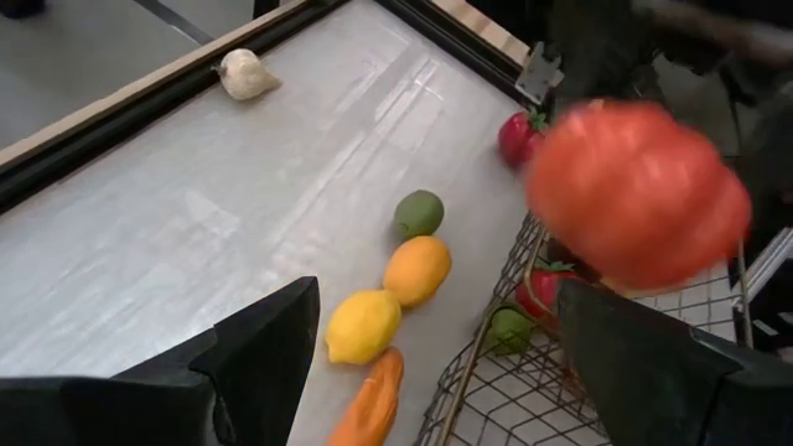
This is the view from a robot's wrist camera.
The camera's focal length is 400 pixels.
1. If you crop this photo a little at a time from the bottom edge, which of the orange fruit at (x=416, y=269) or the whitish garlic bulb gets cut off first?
The orange fruit.
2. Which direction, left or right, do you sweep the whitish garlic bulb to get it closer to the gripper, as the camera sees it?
Right.
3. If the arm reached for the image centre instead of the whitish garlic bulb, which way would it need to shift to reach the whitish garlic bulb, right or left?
Left.
